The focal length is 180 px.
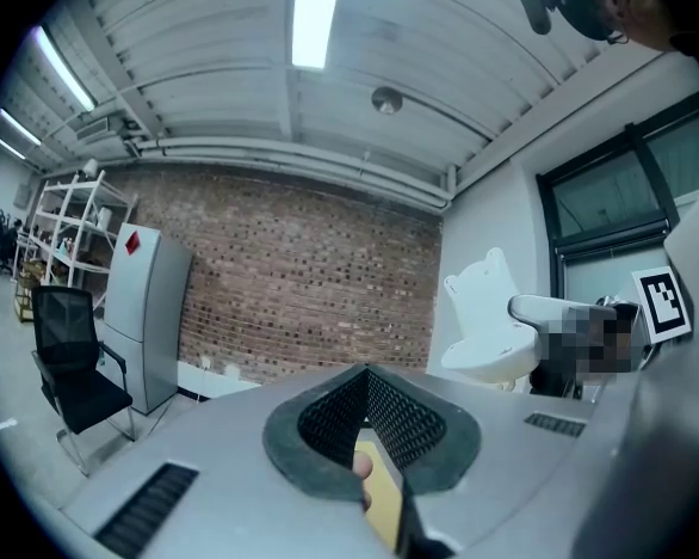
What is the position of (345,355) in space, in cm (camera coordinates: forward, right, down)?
(162.8, -4.4, 71.5)

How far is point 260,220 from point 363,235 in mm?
1017

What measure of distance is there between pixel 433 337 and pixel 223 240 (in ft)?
7.66

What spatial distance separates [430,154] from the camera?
144.9 cm

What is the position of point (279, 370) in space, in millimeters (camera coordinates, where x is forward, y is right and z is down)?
(1509, -645, 835)

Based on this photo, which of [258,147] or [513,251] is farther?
[258,147]

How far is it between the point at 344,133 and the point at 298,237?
3.568ft

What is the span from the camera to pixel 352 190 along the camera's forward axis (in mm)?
1796

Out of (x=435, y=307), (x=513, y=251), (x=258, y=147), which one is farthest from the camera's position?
(x=435, y=307)

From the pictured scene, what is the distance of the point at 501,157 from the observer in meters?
1.01

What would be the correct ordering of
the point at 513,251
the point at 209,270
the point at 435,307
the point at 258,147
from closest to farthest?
1. the point at 513,251
2. the point at 258,147
3. the point at 209,270
4. the point at 435,307

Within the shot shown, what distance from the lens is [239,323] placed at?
1489mm

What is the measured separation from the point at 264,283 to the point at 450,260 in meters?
1.85

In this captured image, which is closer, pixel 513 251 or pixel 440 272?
pixel 513 251

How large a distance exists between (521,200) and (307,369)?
2.26 meters

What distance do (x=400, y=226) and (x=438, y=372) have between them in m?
1.56

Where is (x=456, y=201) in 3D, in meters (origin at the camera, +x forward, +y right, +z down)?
(1.734, 1.196, -0.886)

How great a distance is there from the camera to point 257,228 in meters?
1.59

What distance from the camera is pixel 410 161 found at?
1612 millimetres

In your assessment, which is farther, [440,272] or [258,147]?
[440,272]

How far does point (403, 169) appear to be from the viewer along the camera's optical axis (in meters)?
1.72

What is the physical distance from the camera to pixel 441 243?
6.294ft

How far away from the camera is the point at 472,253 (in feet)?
4.62
